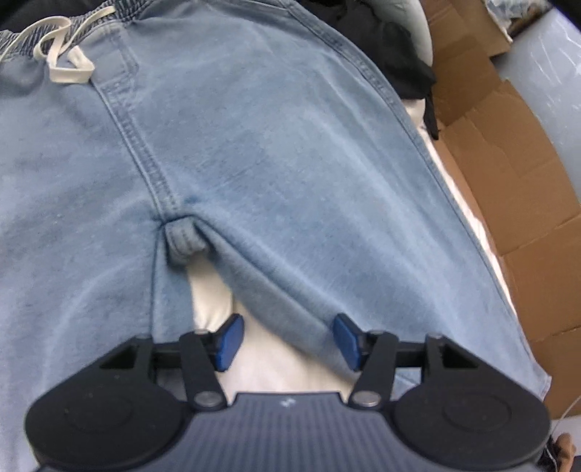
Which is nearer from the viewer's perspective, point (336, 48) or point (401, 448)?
point (401, 448)

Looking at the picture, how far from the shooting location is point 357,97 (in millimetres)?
239

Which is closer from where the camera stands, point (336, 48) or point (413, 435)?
point (413, 435)

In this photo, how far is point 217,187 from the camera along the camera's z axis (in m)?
0.162

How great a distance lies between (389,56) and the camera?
27.7 cm

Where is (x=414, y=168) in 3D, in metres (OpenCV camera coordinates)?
(0.141, -0.096, 0.266)

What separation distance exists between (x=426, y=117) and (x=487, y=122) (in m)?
0.155

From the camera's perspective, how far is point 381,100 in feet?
0.811

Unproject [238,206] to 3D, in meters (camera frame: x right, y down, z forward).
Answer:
(-0.032, -0.030, 0.163)

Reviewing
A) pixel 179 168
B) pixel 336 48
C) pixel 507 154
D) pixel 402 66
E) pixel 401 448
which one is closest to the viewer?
pixel 401 448

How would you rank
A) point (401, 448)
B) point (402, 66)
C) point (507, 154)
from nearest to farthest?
point (401, 448) < point (402, 66) < point (507, 154)

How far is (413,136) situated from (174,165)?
0.845 feet

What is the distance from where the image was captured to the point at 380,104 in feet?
0.811

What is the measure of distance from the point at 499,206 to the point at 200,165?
592 millimetres

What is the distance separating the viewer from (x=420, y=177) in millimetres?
269

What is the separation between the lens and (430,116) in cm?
44.9

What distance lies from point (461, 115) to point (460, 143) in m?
0.067

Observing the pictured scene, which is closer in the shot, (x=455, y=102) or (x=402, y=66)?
(x=402, y=66)

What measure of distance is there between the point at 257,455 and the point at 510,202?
63.1 cm

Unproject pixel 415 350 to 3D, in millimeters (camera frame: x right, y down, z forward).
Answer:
(48, 37, 87)

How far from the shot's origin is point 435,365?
69 mm

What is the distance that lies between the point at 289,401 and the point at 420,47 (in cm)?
48.4

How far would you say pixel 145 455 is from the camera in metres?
0.035
